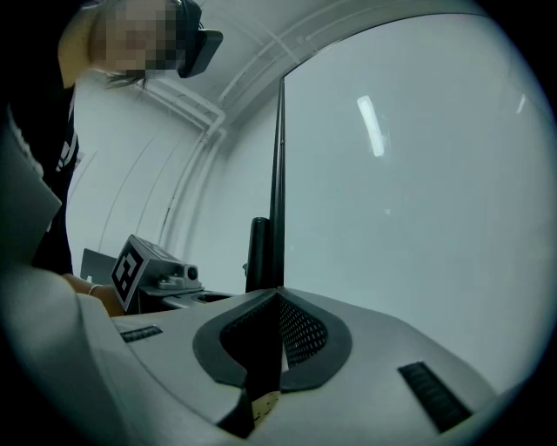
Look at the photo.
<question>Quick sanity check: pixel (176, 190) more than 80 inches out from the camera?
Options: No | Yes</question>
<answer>No</answer>
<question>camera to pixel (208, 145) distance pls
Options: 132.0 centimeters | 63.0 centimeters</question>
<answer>132.0 centimeters</answer>
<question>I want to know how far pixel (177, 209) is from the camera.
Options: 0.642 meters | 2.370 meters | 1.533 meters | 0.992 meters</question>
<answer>0.992 meters</answer>
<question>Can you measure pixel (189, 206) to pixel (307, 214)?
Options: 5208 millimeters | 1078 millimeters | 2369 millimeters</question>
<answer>1078 millimeters</answer>
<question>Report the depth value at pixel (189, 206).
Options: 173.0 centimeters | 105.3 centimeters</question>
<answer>105.3 centimeters</answer>
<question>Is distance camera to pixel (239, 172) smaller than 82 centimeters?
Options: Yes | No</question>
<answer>No</answer>
